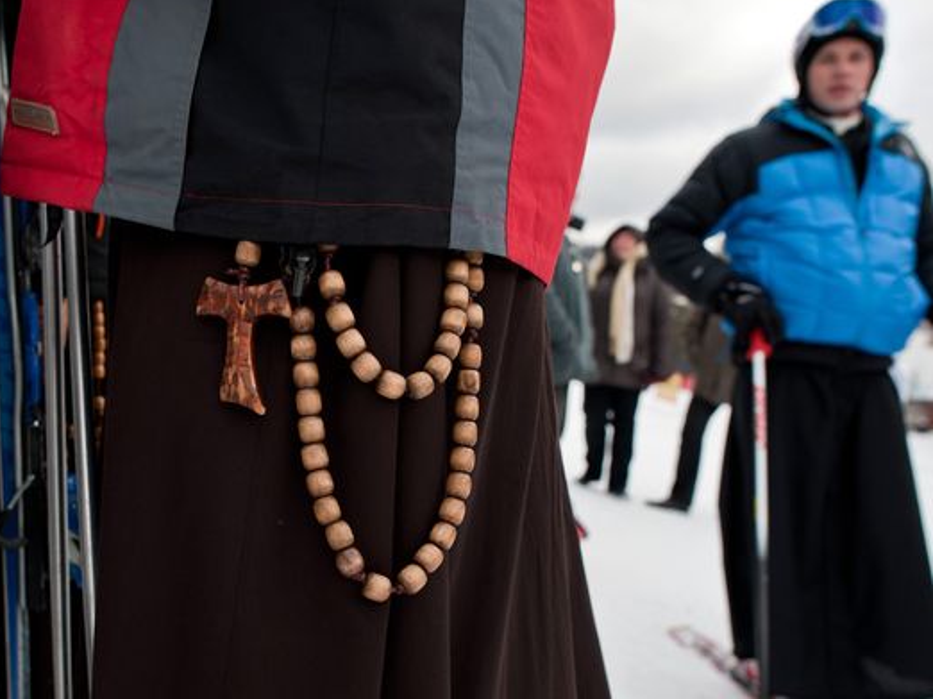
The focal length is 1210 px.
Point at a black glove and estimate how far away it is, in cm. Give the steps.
Position in the image: (748, 313)
Opposite edges: (724, 283), (771, 344)
Span in the image = sqrt((771 - 724)^2 + (344 - 283)^2) = 77 px
True span ≈ 19.1 cm
Depth = focal length * true span / span in the image = 1210 * 19.1 / 77 = 300.1 cm
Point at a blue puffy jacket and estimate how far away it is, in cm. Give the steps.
Position in the image: (808, 227)
Opposite edges: (676, 195), (930, 263)
Span in the image = sqrt((930 - 676)^2 + (263 - 195)^2) = 263 px
True span ≈ 65.8 cm
Depth = focal length * true span / span in the image = 1210 * 65.8 / 263 = 302.7 cm
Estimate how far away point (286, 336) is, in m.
1.683
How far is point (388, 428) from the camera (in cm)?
166.1
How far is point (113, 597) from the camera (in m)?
1.716
